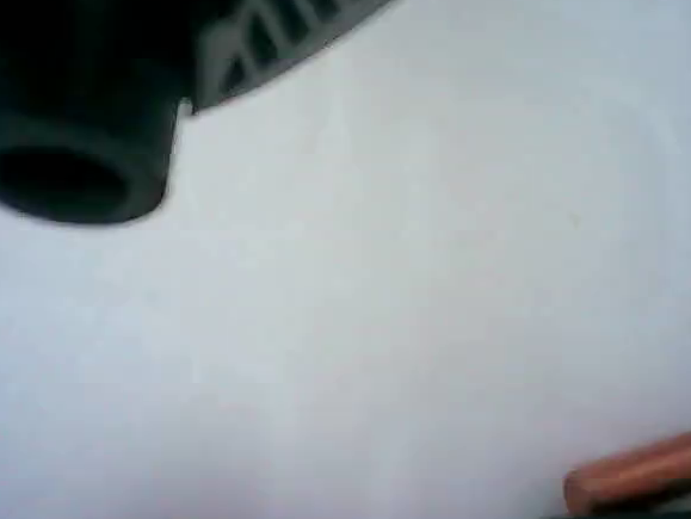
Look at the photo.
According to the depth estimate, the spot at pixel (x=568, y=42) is 173 mm from the camera.
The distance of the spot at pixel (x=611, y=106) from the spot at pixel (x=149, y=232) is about 166 mm.
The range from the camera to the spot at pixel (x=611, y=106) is 179 mm.
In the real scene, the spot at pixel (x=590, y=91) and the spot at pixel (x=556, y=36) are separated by 21 mm, point to point.
